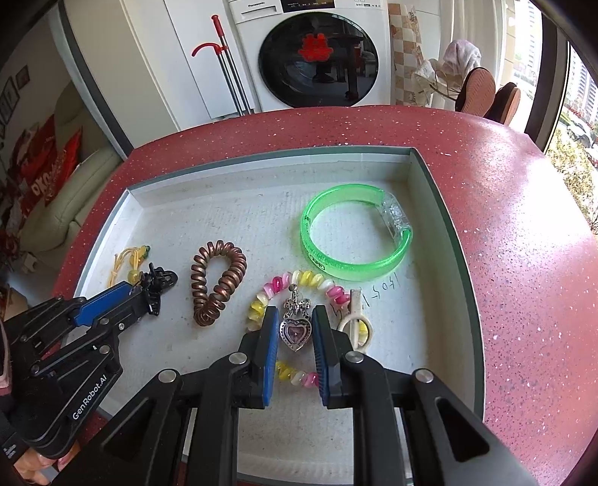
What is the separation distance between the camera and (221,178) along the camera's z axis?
0.646ft

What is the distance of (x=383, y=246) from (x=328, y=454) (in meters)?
0.13

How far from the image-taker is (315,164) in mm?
182

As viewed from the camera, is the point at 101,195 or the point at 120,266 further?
the point at 101,195

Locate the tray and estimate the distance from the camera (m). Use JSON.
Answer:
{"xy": [432, 209], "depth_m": 0.136}

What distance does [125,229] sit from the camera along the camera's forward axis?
20.3 centimetres

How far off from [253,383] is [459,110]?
821mm

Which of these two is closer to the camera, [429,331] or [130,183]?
[429,331]

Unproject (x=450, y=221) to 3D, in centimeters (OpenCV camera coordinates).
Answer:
(8.9, -1.4, 11.5)

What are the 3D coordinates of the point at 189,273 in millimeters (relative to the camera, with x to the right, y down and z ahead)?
(-84, 22, 163)

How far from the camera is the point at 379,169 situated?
176 mm

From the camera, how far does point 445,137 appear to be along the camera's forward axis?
0.734ft

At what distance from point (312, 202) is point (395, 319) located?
9.5 cm

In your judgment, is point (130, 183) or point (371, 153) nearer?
point (371, 153)

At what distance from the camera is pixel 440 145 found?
0.21 metres

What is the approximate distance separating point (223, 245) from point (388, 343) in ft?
0.41

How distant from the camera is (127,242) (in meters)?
0.20

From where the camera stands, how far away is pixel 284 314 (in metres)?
0.13
